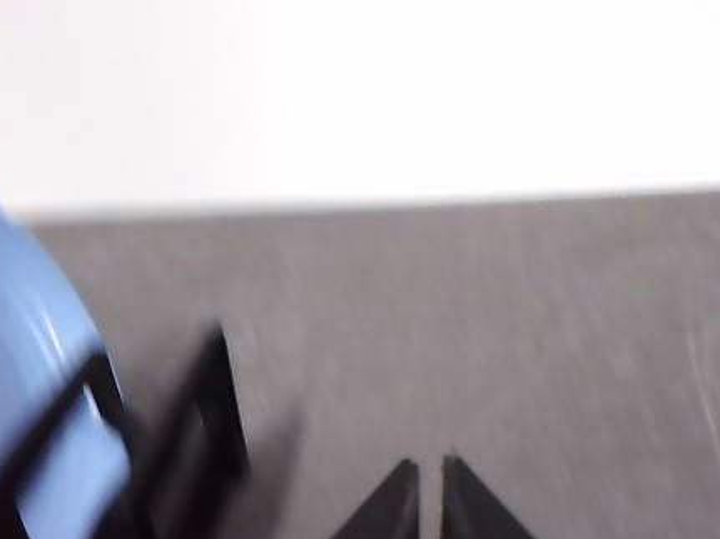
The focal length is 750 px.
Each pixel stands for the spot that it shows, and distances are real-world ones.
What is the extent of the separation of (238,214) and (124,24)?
0.623 feet

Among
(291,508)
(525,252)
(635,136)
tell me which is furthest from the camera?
(635,136)

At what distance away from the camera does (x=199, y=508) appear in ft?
1.041

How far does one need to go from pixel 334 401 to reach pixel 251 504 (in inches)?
3.50

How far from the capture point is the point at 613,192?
0.715 meters

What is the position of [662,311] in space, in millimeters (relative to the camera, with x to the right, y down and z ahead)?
(202, 28, 489)

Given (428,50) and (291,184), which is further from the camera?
(291,184)

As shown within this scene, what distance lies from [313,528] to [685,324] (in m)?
0.281

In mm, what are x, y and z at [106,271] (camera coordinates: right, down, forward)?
(-203, 2, 630)

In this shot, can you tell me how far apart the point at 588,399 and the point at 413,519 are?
0.327m

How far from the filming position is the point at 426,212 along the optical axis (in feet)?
2.327

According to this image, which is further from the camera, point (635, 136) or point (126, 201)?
point (126, 201)

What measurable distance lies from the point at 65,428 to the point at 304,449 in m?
0.118

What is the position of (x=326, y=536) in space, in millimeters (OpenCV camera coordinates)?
(-15, 117, 327)

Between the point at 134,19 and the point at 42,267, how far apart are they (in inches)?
15.01

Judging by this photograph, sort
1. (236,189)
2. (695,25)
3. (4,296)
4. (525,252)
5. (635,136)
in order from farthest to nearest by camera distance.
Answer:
(236,189), (635,136), (695,25), (525,252), (4,296)

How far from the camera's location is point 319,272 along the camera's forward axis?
1.952 feet

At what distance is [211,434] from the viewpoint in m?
0.336

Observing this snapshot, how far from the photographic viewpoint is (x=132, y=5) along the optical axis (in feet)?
2.253

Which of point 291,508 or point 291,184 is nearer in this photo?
point 291,508

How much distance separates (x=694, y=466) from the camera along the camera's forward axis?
0.344 meters

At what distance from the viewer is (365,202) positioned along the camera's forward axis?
2.445 feet

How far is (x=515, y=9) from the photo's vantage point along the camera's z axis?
2.165 ft
